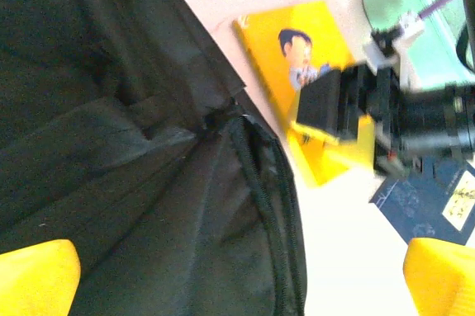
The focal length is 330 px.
<question>Which is nearer to bumping into the top border of the picture: the zipper seen at (237, 129) or the dark blue book seen at (439, 204)?</question>
<answer>the zipper</answer>
<question>Working up from the photo's lower edge, would the zipper seen at (237, 129) be met later than the dark blue book seen at (439, 204)?</question>
<answer>yes</answer>
<question>If only the gripper can be moved, which way, left or right, should it go in the camera image to line up with the dark blue book seen at (439, 204)?</question>
<answer>right</answer>
<question>If I nudge the zipper seen at (237, 129) away from the dark blue book seen at (439, 204), which way does it travel in the photo, right or left?</question>
<answer>left</answer>
<question>Suppose a robot must pull the backpack fabric seen at (123, 143), not push it, so it lines up with the image centre. Which side of the backpack fabric seen at (123, 143) should the gripper hold, left or right?</question>
<answer>right</answer>
<question>If both were the same real size, which would look smaller in the photo: the dark blue book seen at (439, 204) or the zipper seen at (237, 129)?</question>
<answer>the dark blue book</answer>
